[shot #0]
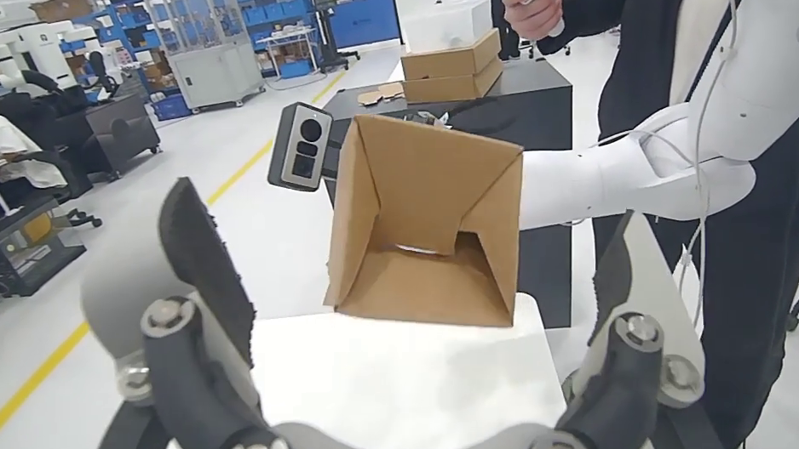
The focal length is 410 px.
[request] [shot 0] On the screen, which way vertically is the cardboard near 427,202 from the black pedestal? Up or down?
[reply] Down
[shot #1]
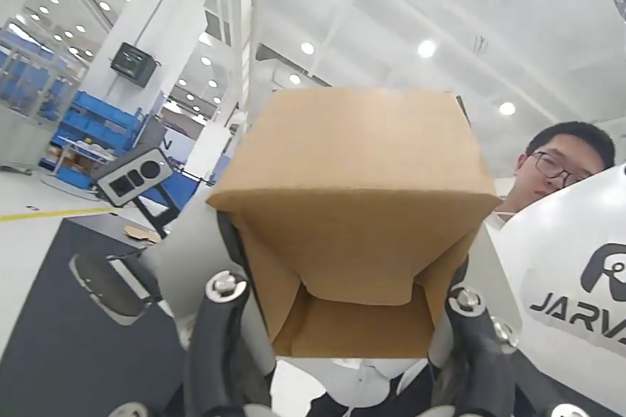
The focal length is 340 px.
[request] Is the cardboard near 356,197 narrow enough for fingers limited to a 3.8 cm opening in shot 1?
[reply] No
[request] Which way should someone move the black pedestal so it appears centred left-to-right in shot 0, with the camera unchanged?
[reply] Left
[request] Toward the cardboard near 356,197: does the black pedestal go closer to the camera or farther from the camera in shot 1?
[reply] Closer
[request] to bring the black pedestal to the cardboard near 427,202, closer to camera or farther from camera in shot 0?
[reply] Closer
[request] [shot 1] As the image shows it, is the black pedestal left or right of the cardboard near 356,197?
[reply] Left
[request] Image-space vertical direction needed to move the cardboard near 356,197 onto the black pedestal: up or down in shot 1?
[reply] Down
